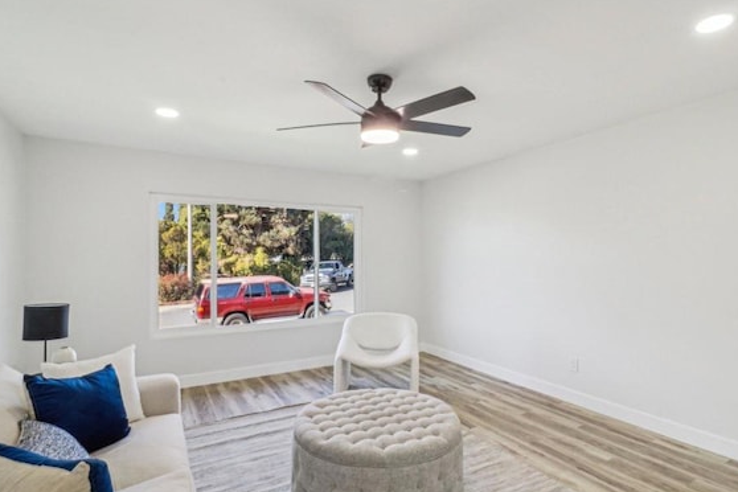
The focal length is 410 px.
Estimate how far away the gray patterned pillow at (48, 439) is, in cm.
158.8
